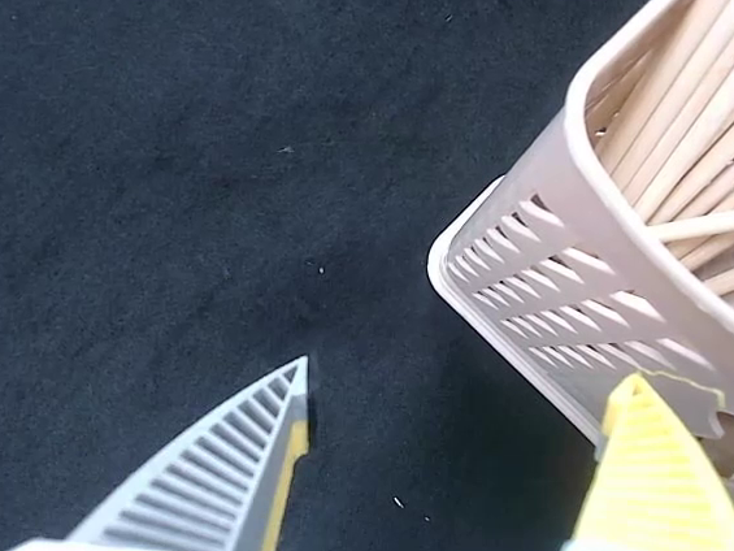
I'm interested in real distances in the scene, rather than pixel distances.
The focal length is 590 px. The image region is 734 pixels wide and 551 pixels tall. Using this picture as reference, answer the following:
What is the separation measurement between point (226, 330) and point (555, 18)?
222 millimetres

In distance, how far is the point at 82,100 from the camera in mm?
271

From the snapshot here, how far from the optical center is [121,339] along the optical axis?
25.5 cm

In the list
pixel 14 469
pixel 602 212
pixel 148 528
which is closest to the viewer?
pixel 148 528

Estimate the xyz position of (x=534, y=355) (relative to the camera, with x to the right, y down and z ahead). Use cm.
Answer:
(6.8, 3.2, 24.2)

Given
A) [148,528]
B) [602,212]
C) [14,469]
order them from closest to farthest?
[148,528]
[602,212]
[14,469]

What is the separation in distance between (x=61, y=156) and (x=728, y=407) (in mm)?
270

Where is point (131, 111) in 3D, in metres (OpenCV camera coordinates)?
(-0.109, -0.076, 0.272)

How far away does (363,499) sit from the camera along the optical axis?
0.831 ft

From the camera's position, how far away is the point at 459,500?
10.13 inches

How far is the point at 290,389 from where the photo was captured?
4.60 inches

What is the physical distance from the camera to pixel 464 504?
0.844ft

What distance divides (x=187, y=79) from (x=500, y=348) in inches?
7.51

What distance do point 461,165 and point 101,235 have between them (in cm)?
16.9

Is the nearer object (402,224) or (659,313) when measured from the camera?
(659,313)

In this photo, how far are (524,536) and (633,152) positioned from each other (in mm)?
172

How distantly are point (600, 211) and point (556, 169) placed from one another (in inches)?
0.51

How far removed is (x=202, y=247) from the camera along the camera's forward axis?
0.26 m

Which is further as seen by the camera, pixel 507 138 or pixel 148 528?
pixel 507 138

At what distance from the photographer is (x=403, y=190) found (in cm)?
27.8

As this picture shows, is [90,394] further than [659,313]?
Yes

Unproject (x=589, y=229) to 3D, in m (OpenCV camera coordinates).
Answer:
(0.050, -0.010, 0.135)

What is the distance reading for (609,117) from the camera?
16.8 centimetres
